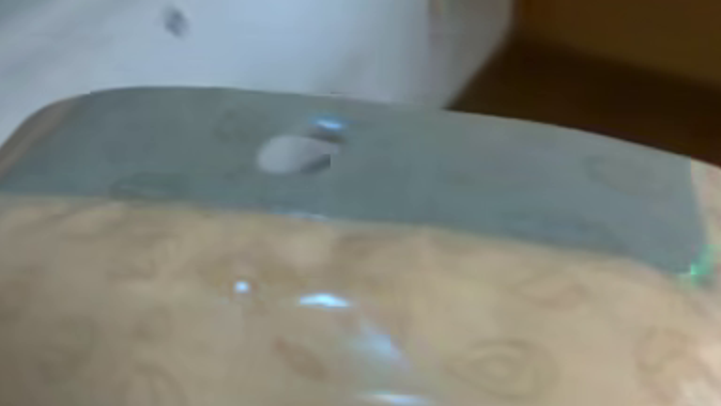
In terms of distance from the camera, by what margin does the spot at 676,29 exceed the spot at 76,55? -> ~43.3cm
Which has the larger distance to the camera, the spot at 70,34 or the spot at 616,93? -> The spot at 616,93
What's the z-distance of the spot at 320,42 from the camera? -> ~57.9cm
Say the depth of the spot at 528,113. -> ~83.7cm
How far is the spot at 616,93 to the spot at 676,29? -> ~10.3cm
